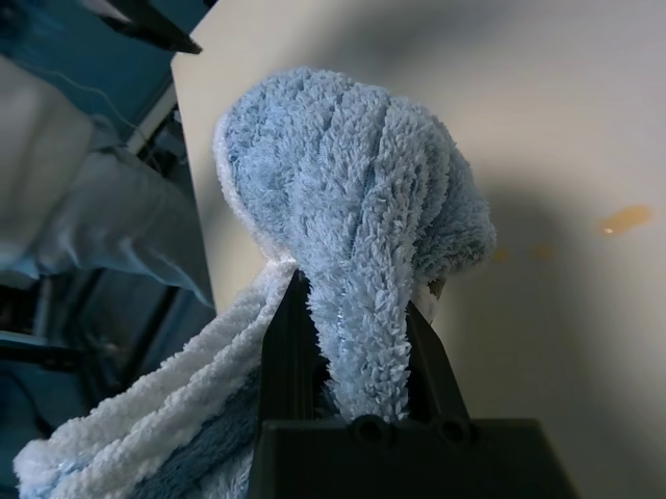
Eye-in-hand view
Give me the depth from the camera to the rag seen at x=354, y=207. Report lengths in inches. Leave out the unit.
4.3
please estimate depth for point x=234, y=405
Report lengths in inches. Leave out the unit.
4.2
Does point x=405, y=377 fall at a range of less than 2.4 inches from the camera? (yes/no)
no
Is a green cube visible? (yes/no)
no
